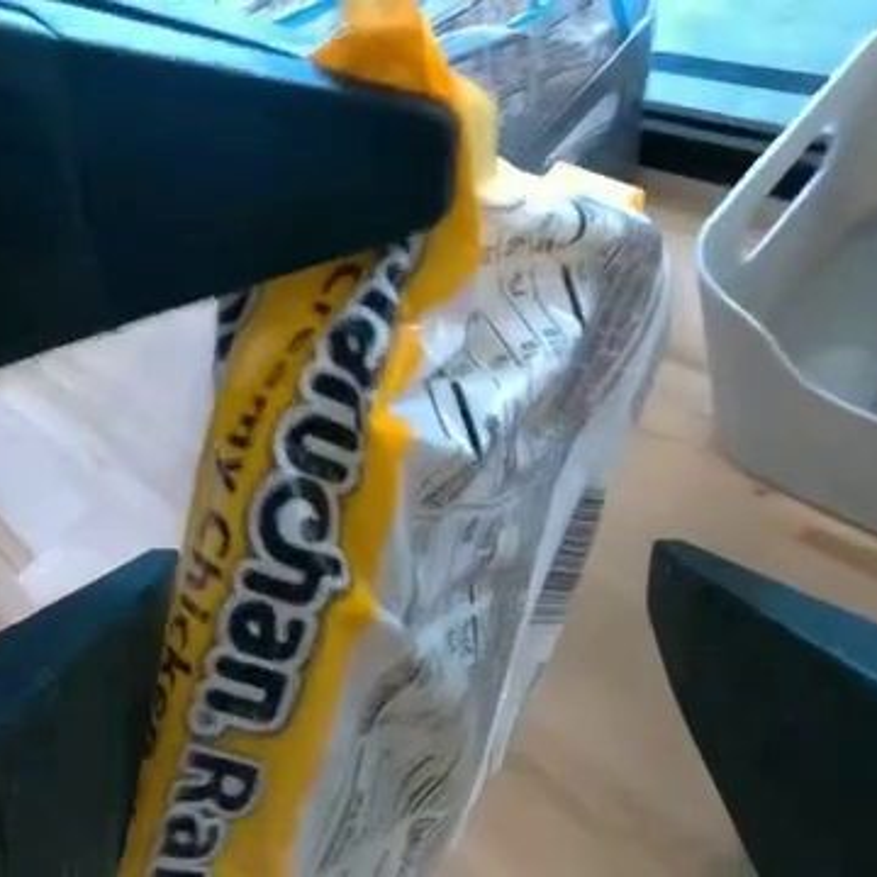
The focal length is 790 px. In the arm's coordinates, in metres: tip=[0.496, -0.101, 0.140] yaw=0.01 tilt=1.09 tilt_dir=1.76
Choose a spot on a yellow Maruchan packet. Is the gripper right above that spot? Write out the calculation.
Yellow Maruchan packet: at (381, 488)
Spot straight below the gripper: (423, 574)
Offset right in the image ≈ 0.004 m
Offset up in the image ≈ -0.008 m, ignoring height (the point only appears above the landing spot because of the viewpoint)
Image right, in the arm's axes = (cos(yaw), sin(yaw)) = (cos(0.01), sin(0.01)) = (1.000, 0.010)
Image up, in the arm's axes = (-sin(yaw), cos(yaw)) = (-0.010, 1.000)
Move = offset right · image right + offset up · image up = 0.004 · (1.000, 0.010) + (-0.008) · (-0.010, 1.000) = (0.004, -0.008) m
Goal = tip + move = (0.496, -0.101) + (0.004, -0.008) = (0.500, -0.109) m
Distance to move = √(0.004² + (-0.008)²) = 0.009 m
Lined up (within 0.02 m)? 0.009 < 0.02, so yes
